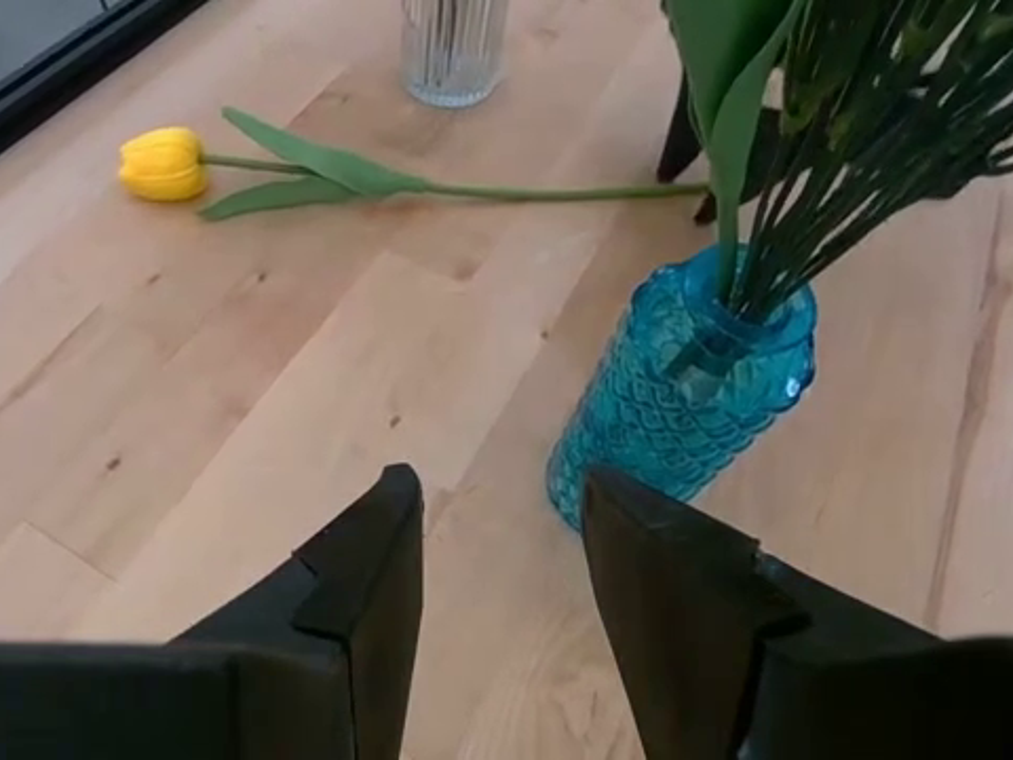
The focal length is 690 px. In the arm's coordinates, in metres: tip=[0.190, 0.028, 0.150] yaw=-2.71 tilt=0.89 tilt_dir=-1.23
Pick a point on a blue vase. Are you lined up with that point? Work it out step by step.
Blue vase: pixel (682, 412)
Spot straight below the gripper: (417, 670)
Offset right in the image ≈ 0.068 m
Offset up in the image ≈ 0.054 m
Image right, in the arm's axes = (cos(yaw), sin(yaw)) = (cos(-2.71), sin(-2.71)) = (-0.908, -0.418)
Image up, in the arm's axes = (-sin(yaw), cos(yaw)) = (0.418, -0.908)
Move = offset right × image right + offset up × image up = 0.068 × (-0.908, -0.418) + 0.054 × (0.418, -0.908) = (-0.039, -0.077) m
Goal = tip + move = (0.190, 0.028) + (-0.039, -0.077) = (0.151, -0.049) m
Length of the move = √((-0.039)² + (-0.077)²) = 0.086 m
Lined up (within 0.02 m)? 0.086 ≥ 0.02, so no
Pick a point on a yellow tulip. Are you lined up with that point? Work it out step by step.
Yellow tulip: pixel (389, 178)
Spot straight below the gripper: (417, 670)
Offset right in the image ≈ -0.018 m
Offset up in the image ≈ 0.238 m
Image right, in the arm's axes = (cos(yaw), sin(yaw)) = (cos(-2.71), sin(-2.71)) = (-0.908, -0.418)
Image up, in the arm's axes = (-sin(yaw), cos(yaw)) = (0.418, -0.908)
Move = offset right × image right + offset up × image up = -0.018 × (-0.908, -0.418) + 0.238 × (0.418, -0.908) = (0.116, -0.209) m
Goal = tip + move = (0.190, 0.028) + (0.116, -0.209) = (0.306, -0.181) m
Length of the move = √(0.116² + (-0.209)²) = 0.239 m
Lined up (within 0.02 m)? 0.239 ≥ 0.02, so no
